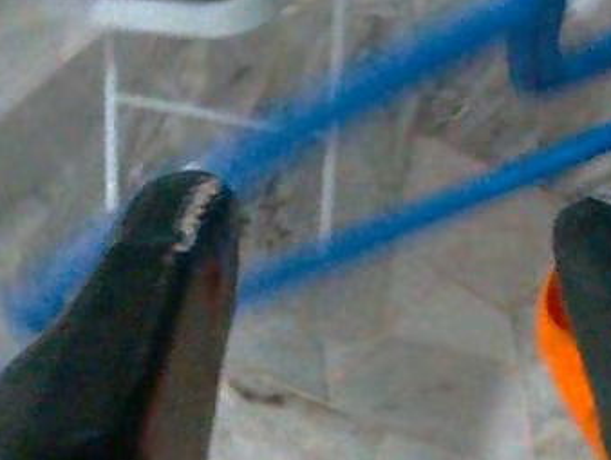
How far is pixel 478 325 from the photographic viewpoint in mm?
930

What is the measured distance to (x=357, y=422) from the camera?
0.879m

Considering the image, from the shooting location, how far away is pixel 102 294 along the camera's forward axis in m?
0.072

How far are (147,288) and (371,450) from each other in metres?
0.825

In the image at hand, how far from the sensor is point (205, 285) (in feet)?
0.264

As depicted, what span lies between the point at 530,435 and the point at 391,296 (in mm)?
257

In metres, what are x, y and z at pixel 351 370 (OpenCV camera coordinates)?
(0.059, 0.174, 0.926)

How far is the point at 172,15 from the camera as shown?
2.744 ft

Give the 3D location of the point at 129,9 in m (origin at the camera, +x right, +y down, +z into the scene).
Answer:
(-0.208, -0.261, 0.867)

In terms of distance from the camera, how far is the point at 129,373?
64 mm

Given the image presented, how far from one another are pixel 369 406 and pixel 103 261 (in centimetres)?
84.3

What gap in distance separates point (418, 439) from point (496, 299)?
0.214 meters

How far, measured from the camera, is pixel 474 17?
11.3 cm

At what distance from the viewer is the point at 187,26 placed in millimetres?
836

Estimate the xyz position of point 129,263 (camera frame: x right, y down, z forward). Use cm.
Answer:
(-1.8, 0.3, 7.6)

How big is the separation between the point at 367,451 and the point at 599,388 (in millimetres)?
801

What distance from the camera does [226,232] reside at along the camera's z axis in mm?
91

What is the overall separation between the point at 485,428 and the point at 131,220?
2.694ft
